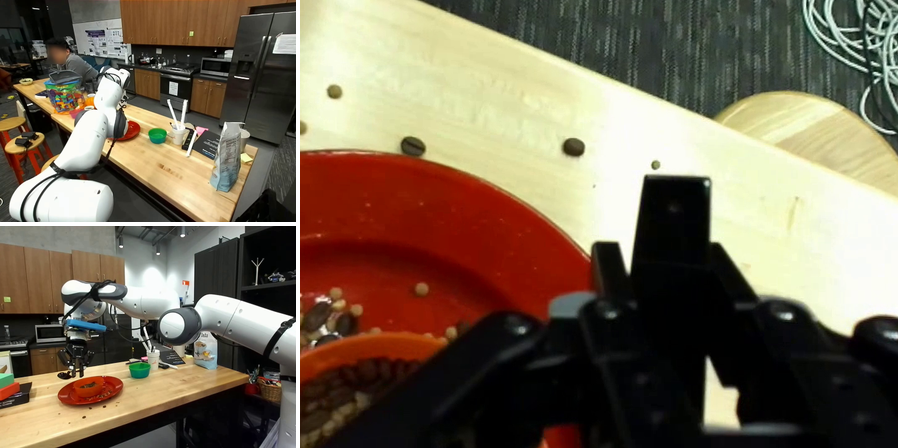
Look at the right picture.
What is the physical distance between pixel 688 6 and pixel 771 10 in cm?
25.6

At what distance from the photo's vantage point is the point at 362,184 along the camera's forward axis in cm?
23.9

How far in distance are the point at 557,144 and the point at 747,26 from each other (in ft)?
5.00

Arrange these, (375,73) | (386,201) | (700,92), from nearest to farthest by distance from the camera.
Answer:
(386,201) < (375,73) < (700,92)

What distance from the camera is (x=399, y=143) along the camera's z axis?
10.66 inches

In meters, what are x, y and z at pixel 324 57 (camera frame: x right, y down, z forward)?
(-0.123, -0.075, 0.266)

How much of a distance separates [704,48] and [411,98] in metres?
1.44

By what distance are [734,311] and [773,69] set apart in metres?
1.66

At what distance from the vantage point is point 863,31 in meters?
1.80

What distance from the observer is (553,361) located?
0.12 m

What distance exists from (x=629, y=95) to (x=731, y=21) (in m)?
1.47

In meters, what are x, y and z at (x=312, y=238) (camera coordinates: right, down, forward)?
(-0.114, 0.006, 0.236)

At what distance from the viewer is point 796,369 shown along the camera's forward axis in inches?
4.06

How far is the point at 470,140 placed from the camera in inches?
11.12

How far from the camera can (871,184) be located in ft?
2.56

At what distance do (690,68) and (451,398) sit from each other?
157.5cm

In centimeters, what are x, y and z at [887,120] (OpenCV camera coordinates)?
(80.3, -29.0, 177.6)

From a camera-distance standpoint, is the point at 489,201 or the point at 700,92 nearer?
the point at 489,201

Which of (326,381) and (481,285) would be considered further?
(481,285)

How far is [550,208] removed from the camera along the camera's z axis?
29.0 cm

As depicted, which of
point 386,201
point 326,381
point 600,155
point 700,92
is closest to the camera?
point 326,381

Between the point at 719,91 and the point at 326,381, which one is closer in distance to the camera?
the point at 326,381

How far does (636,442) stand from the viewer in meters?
0.08
